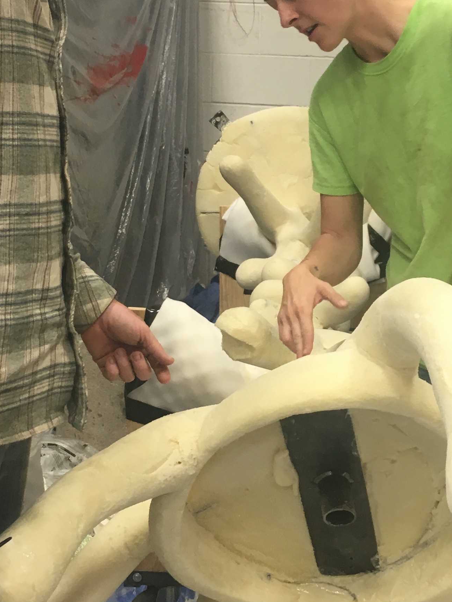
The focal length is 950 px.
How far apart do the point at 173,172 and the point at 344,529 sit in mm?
1790

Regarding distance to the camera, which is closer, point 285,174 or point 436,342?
point 436,342

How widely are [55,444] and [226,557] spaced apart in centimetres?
100

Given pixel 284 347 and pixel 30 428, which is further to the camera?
pixel 284 347

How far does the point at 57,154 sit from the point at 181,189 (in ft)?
6.25

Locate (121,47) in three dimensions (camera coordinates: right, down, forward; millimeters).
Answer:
(-274, -669, 2500)

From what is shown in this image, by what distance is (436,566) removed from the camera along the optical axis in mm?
1196

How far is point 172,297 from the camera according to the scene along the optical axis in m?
2.95

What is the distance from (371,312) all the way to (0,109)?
440 mm

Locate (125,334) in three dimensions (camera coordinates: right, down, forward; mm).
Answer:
(-133, 44, 1280)

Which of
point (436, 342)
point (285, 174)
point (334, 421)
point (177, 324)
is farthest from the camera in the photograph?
point (285, 174)

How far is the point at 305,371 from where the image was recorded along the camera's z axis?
106 centimetres

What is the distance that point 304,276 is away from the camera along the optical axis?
1.33 meters

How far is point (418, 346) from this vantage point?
3.06ft

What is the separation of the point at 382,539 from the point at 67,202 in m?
0.59

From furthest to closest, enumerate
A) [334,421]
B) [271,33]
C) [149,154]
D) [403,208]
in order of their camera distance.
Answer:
[271,33] > [149,154] > [403,208] > [334,421]

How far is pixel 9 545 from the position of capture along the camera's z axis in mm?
999

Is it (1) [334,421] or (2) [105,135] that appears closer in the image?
(1) [334,421]

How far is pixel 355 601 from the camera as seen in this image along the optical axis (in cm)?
125

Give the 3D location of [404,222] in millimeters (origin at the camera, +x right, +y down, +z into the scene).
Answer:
(267, -118, 1407)

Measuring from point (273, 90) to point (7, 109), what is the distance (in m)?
2.32

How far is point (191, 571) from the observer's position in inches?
47.8

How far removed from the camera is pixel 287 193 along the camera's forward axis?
2.10 metres
